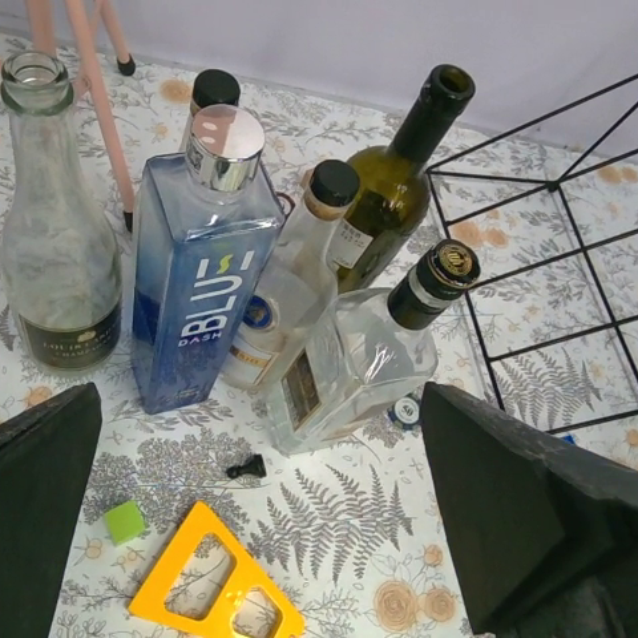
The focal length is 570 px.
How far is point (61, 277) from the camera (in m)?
0.36
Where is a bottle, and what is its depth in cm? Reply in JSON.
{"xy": [386, 213], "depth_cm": 41.1}
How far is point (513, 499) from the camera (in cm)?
9.6
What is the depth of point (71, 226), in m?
0.34
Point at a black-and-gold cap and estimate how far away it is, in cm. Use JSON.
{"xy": [448, 269], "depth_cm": 28.7}
